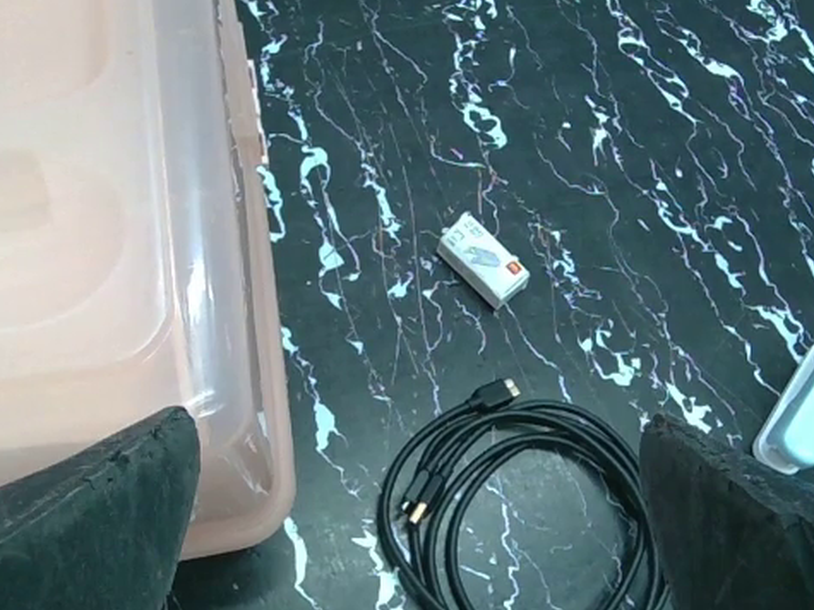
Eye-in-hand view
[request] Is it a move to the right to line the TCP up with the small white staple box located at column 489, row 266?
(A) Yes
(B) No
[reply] A
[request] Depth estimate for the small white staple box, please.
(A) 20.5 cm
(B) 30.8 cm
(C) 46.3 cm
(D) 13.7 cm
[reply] C
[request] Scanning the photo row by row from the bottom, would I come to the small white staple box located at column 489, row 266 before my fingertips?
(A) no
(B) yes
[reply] A
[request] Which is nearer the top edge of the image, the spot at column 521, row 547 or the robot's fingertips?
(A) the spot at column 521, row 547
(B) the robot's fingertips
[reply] B
